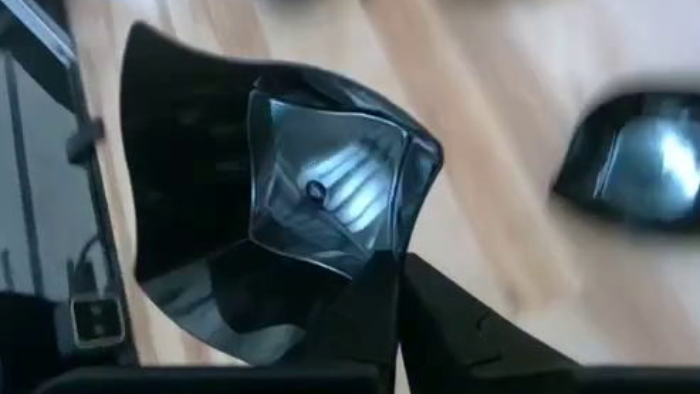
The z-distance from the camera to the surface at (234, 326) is 127 mm.
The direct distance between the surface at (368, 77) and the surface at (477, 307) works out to 294 mm.
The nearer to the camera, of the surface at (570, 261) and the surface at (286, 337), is the surface at (286, 337).
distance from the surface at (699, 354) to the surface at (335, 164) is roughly 231 mm
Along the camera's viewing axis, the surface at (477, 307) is 76 mm out.
